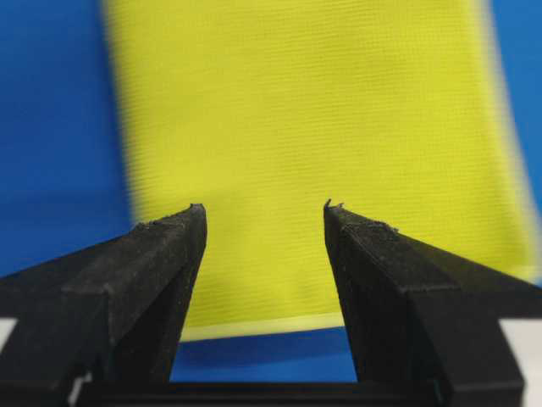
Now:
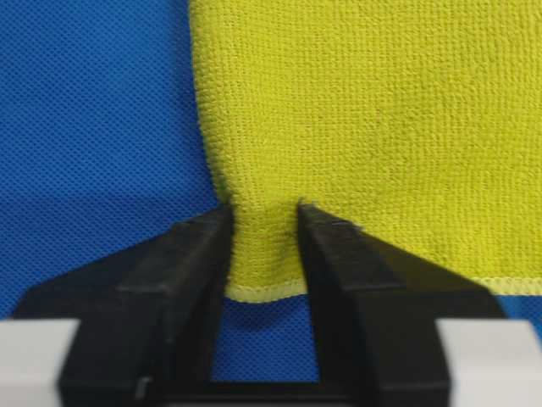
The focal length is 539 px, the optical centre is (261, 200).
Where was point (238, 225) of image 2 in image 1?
moved
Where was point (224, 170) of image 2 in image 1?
moved
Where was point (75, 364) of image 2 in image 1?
on the gripper
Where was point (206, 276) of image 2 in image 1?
on the gripper
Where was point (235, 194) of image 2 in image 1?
moved
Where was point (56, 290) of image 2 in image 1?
on the gripper
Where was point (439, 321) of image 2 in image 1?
on the gripper
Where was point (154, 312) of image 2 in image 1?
on the gripper
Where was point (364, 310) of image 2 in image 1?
on the gripper
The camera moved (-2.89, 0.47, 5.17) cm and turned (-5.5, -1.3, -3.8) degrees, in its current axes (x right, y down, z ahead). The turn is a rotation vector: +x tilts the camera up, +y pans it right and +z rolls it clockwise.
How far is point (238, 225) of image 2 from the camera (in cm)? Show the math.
Match in image 1: it moved, so can't triangulate
Depth ≈ 15.4 cm
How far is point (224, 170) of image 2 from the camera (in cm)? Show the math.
Match in image 1: it moved, so can't triangulate
Depth ≈ 15.2 cm
